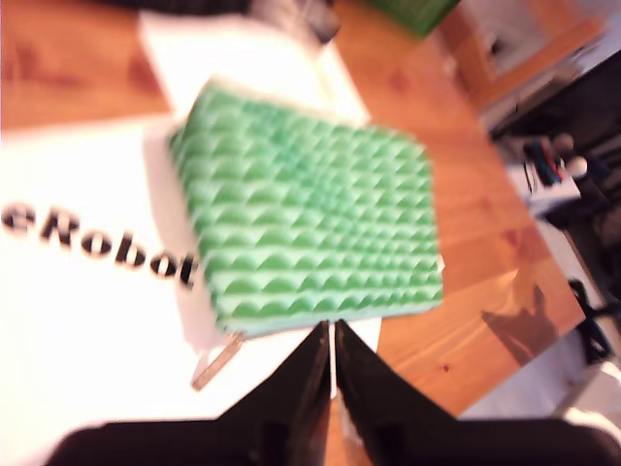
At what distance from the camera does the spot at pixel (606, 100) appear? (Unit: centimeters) Depth: 273 cm.
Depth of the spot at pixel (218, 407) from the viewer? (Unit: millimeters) It's about 226 mm away.
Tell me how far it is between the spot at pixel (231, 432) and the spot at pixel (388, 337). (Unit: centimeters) approx 28 cm
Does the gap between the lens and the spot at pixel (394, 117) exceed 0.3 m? yep
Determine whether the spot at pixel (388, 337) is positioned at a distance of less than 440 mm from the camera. yep
